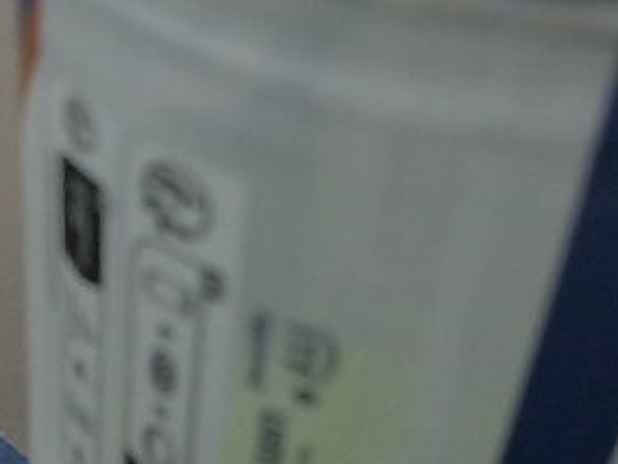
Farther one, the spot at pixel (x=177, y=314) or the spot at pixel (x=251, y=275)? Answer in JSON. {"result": "spot at pixel (x=251, y=275)"}
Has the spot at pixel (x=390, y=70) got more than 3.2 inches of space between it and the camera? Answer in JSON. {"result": true}
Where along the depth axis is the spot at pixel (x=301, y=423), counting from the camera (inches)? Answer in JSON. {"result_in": 5.6}
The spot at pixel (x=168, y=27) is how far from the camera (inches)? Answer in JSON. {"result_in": 5.0}
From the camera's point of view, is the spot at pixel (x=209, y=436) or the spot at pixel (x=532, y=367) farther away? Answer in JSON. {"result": "spot at pixel (x=532, y=367)"}
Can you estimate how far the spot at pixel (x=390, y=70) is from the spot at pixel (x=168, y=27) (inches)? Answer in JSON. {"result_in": 1.1}
